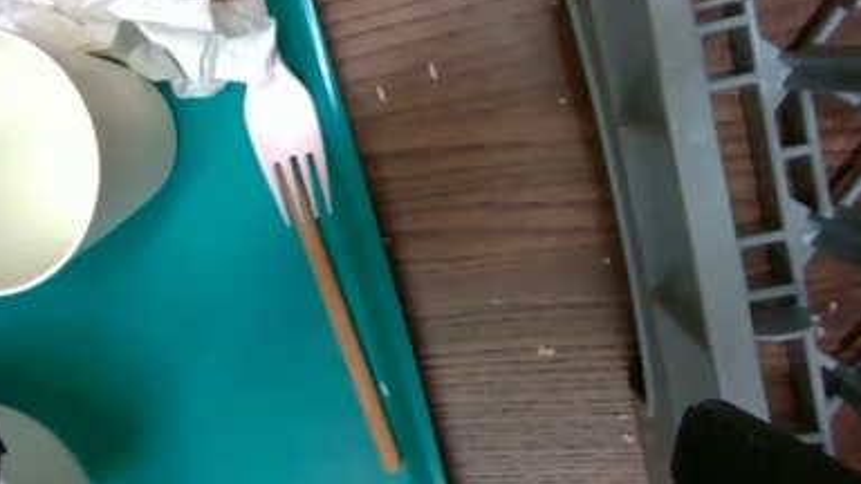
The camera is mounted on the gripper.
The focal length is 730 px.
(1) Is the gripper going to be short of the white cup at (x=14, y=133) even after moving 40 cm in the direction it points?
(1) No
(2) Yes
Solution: 1
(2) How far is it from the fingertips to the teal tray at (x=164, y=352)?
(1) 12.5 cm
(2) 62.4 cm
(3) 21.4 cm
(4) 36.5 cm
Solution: 3
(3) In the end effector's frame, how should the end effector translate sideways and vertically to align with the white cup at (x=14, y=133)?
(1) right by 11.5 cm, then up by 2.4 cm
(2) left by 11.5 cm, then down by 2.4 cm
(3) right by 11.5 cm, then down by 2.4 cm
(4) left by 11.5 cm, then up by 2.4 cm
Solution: 2
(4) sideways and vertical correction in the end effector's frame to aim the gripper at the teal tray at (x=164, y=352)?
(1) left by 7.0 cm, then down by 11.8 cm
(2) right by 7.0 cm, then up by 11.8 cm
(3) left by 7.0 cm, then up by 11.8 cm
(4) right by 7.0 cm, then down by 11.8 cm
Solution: 1
